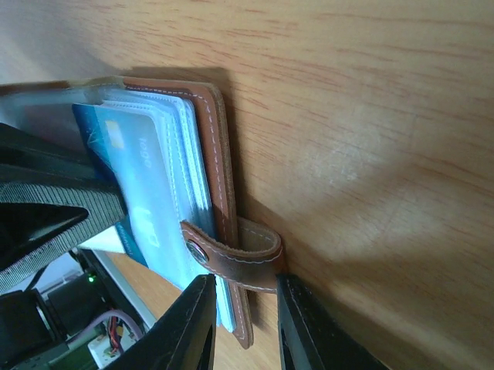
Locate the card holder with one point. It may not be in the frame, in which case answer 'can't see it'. (216, 146)
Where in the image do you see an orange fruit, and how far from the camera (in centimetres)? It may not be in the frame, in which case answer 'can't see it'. can't see it
